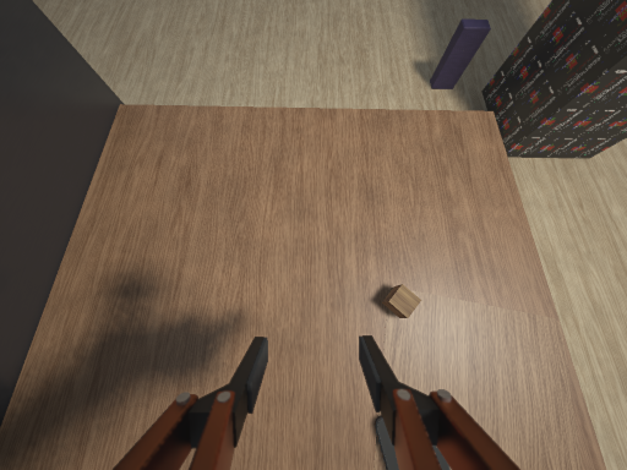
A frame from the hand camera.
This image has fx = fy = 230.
Prompt: Camera-to-point at <605, 239> range in inches?
Response: 40.0

Prompt: From the camera's point of view, is the point at <219, 28> or the block at <402, 301> farther away?
Response: point at <219, 28>

Prompt: Would you say the point at <396, 318> or the point at <524, 50> is farther from the camera?
Response: point at <524, 50>

Prompt: Which of these two is further from the camera: the point at <617, 147>, the point at <611, 258>?
Response: point at <617, 147>

Prompt: camera to the point at <54, 290> distance pls
I need it in inches.
Response: 13.1

